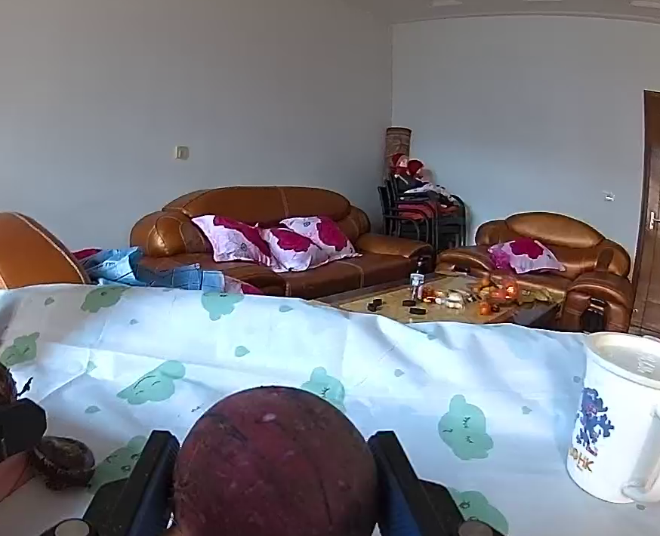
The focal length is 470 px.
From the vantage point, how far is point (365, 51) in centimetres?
432.6

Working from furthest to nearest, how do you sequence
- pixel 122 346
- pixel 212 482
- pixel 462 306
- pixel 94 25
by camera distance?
pixel 94 25, pixel 462 306, pixel 122 346, pixel 212 482

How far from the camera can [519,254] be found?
3.286 meters

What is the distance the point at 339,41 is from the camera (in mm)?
4016

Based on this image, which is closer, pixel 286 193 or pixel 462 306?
pixel 462 306

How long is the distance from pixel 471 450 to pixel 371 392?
9.9 centimetres

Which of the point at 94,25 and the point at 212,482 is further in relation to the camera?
the point at 94,25

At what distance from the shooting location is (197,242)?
8.418 feet

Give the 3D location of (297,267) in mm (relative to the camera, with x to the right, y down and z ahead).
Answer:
(-192, -2, 2729)

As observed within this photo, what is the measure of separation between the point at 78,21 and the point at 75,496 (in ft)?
9.538

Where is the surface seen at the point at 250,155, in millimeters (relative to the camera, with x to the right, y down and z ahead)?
(-579, -849, 3379)

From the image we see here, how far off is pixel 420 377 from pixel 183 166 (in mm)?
2888

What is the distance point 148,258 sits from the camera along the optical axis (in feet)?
7.871

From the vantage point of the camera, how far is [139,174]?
106.38 inches

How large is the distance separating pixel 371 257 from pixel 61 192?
212.2 centimetres

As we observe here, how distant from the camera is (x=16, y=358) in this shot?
391 millimetres

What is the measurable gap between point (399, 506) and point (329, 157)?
13.426 feet

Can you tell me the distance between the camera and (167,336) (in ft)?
1.369

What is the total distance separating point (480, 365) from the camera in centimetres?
37.8

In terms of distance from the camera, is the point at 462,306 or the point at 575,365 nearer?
the point at 575,365

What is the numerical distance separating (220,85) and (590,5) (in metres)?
3.313

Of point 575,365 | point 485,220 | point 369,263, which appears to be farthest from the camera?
point 485,220

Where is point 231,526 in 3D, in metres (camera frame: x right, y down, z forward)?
(-0.018, 0.050, 0.079)
